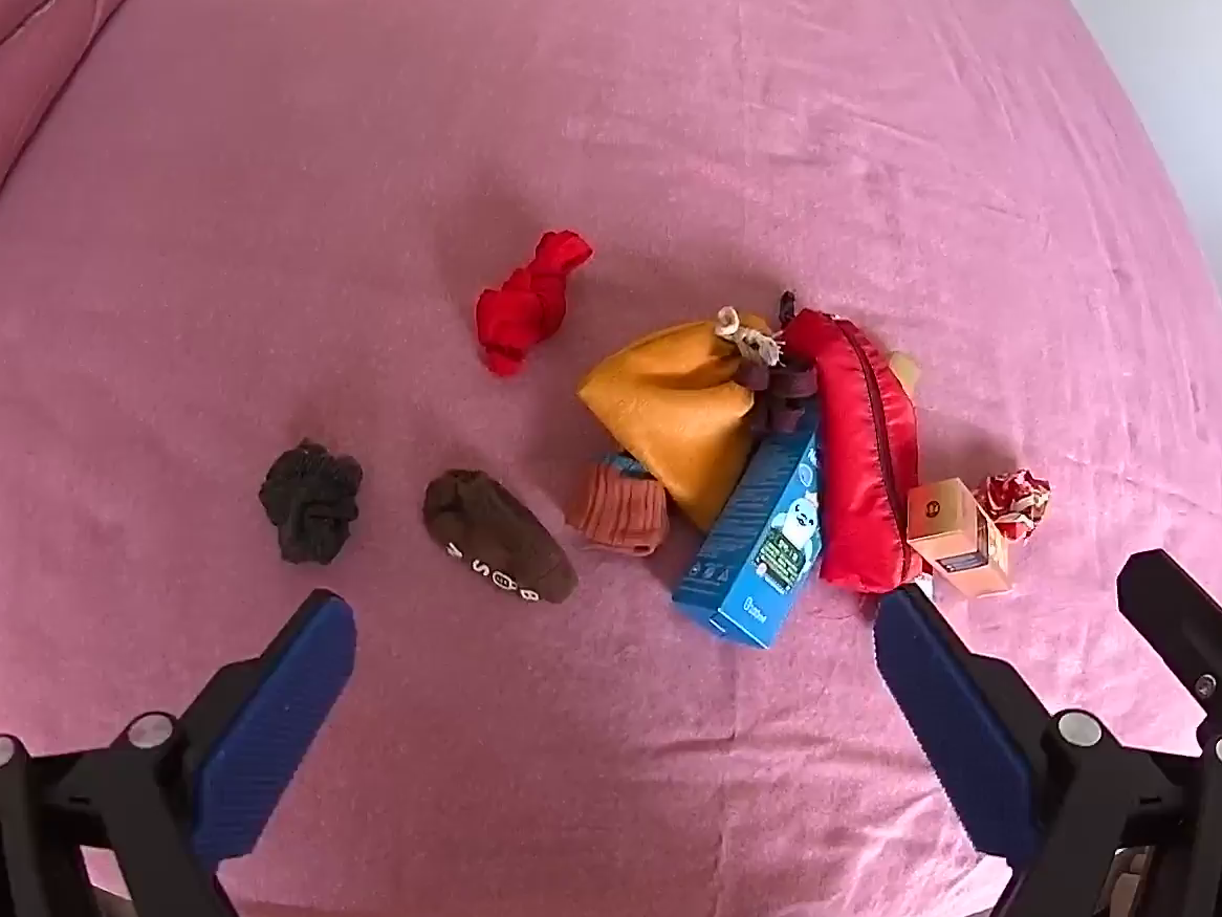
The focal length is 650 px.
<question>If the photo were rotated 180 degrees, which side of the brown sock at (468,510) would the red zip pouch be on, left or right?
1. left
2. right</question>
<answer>1.</answer>
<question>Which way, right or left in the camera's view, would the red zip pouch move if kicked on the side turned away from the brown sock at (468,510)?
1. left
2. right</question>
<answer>1.</answer>
